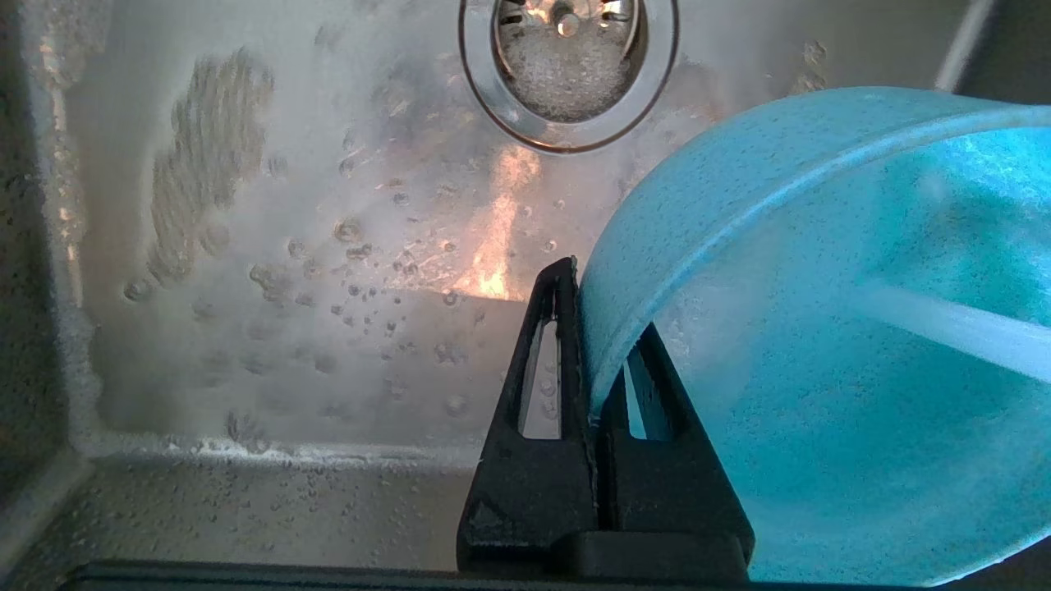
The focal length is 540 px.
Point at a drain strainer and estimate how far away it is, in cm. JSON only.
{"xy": [567, 58], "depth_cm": 31.0}
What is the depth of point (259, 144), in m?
0.285
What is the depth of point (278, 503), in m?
0.313
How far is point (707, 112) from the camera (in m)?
0.347
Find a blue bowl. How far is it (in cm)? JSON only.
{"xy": [851, 187], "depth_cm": 13.2}
